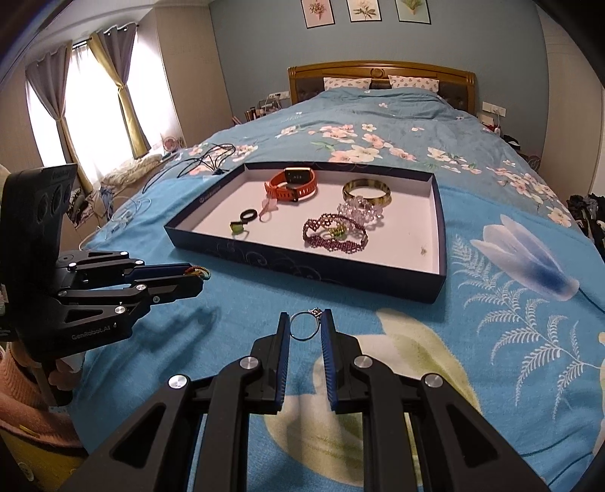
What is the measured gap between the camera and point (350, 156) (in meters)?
0.526

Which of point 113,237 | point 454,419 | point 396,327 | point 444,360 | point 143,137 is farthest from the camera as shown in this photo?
point 143,137

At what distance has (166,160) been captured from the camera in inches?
75.80

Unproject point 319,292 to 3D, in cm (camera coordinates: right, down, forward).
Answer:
(1.3, 2.5, 18.6)

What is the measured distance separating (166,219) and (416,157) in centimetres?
66.5

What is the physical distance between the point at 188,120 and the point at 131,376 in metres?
2.688

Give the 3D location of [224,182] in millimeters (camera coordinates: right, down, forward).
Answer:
(-122, -123, 331)

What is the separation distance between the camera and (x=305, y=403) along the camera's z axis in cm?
12.4

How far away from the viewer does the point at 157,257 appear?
0.845ft

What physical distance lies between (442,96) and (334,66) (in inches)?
40.07

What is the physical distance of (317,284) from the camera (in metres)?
0.192

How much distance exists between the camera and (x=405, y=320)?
0.508 feet

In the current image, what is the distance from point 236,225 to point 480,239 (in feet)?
0.904

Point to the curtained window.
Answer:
(87,98)

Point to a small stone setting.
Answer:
(316, 312)

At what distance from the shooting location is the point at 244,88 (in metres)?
2.151

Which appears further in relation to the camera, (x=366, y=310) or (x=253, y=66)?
(x=253, y=66)

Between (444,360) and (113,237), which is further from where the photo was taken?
(113,237)

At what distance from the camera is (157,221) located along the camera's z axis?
32.5 cm
